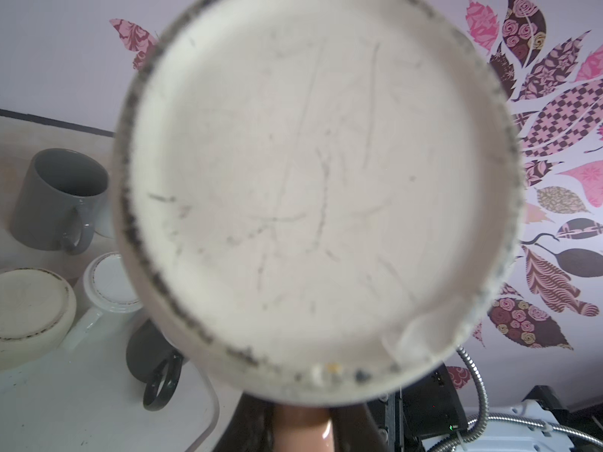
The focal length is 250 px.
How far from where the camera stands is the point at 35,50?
1.350 feet

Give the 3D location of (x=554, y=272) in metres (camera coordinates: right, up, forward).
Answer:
(0.510, -0.088, 0.521)

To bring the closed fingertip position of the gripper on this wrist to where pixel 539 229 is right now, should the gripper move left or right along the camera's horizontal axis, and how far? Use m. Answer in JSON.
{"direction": "right", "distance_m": 0.487}

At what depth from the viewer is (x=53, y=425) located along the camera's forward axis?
0.27 meters

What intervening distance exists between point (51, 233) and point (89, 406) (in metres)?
0.21

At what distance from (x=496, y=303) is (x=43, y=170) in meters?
0.83

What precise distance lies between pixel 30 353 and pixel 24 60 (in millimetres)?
473

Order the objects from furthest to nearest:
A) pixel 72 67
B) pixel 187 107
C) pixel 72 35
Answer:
pixel 72 67
pixel 72 35
pixel 187 107

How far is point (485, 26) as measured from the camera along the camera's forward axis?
529mm

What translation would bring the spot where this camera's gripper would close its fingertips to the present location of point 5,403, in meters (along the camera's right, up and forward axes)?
(-0.293, -0.118, 0.159)

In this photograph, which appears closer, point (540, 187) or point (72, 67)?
point (72, 67)

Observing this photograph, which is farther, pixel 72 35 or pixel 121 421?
pixel 72 35

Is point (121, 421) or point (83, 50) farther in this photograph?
point (83, 50)

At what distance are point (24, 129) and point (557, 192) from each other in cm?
99.3

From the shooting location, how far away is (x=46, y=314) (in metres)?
0.24

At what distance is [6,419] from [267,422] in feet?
1.19

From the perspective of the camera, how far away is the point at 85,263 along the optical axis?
379 mm

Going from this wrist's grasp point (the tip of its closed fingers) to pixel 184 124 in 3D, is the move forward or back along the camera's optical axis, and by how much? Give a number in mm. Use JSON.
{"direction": "back", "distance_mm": 42}

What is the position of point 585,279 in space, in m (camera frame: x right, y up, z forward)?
(0.550, -0.097, 0.503)

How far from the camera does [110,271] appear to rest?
1.042ft

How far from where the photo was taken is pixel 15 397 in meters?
0.26

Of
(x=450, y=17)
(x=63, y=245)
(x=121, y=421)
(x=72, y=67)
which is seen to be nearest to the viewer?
(x=121, y=421)

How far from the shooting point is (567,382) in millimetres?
532

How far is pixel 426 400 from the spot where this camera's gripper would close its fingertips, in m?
0.22

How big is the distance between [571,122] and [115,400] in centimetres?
86.1

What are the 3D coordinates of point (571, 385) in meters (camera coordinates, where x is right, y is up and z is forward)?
(0.542, -0.301, 0.531)

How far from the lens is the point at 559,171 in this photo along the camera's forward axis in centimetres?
50.2
